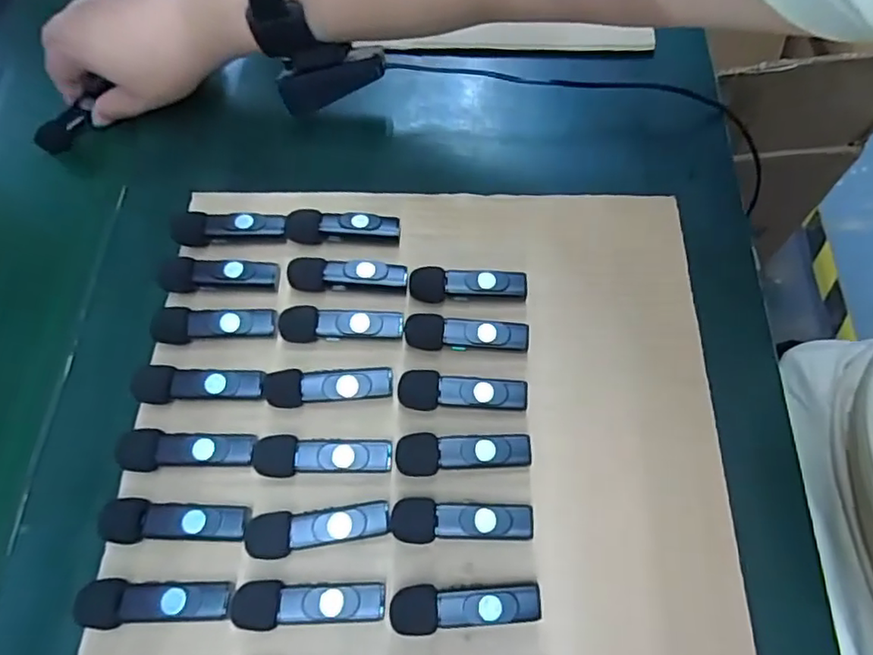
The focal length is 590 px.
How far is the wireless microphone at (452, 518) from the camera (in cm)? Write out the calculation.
Opposite edges: (390, 520), (533, 520)
Real span parallel to the image plane ≈ 6.7 cm
Span in pixels = 533 - 390 = 143 px
Distance = focal length × real span / span in pixels = 590 × 6.7 / 143 = 27.6 cm
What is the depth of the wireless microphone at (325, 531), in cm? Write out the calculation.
Opposite edges: (243, 538), (389, 522)
Real span parallel to the image plane ≈ 6.8 cm
Span in pixels = √((389 - 243)² + (538 - 522)²) = 147 px
Distance = focal length × real span / span in pixels = 590 × 6.8 / 147 = 27.3 cm
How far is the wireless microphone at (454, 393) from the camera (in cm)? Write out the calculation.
Opposite edges: (397, 390), (527, 390)
Real span parallel to the image plane ≈ 6.7 cm
Span in pixels = 527 - 397 = 130 px
Distance = focal length × real span / span in pixels = 590 × 6.7 / 130 = 30.4 cm
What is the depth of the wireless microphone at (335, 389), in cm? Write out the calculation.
Opposite edges: (262, 389), (392, 387)
Real span parallel to the image plane ≈ 6.7 cm
Span in pixels = √((392 - 262)² + (389 - 387)²) = 130 px
Distance = focal length × real span / span in pixels = 590 × 6.7 / 130 = 30.4 cm
